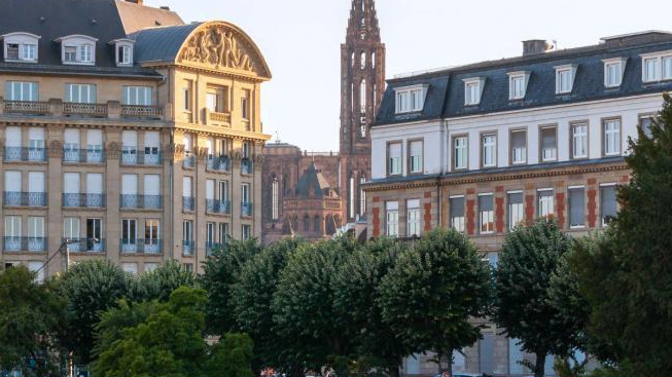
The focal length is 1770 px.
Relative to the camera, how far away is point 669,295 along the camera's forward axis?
69312 millimetres

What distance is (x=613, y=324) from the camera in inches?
2892

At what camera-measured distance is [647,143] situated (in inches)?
3013

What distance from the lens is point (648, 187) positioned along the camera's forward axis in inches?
2810
